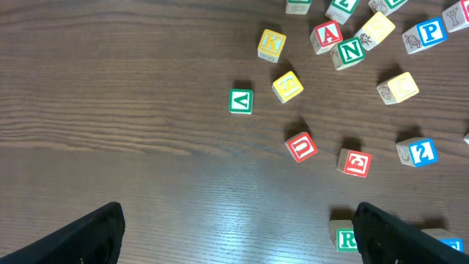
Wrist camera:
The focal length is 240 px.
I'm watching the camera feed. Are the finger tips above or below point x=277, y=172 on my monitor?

below

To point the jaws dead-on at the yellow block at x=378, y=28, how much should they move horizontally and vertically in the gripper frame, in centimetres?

right 18.1; up 5.9

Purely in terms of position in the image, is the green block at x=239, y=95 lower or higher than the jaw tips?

higher

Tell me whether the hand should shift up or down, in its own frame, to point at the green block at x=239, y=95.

down

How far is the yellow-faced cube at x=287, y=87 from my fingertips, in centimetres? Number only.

24.6

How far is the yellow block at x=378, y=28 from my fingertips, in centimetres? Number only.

32.0

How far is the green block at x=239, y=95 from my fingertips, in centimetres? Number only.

23.7

